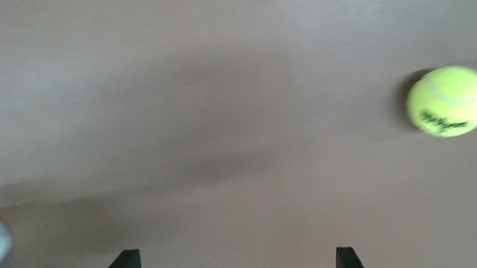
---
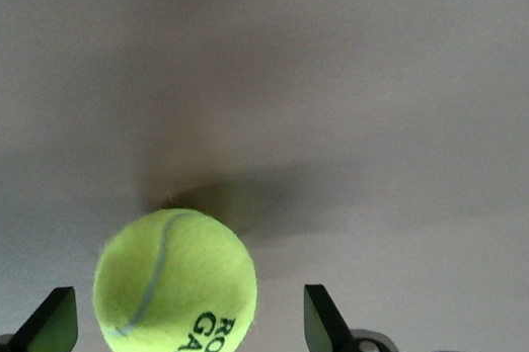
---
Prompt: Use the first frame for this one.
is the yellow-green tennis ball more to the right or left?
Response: Right.

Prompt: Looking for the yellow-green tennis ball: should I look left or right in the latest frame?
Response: Left.

